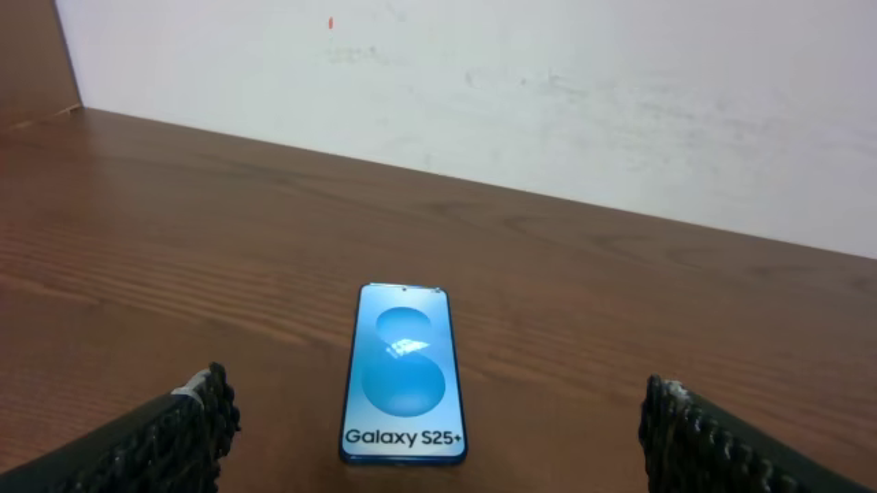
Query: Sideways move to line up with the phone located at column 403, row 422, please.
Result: Something like 0.023 meters left.
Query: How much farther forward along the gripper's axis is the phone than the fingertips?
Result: Approx. 0.125 meters.
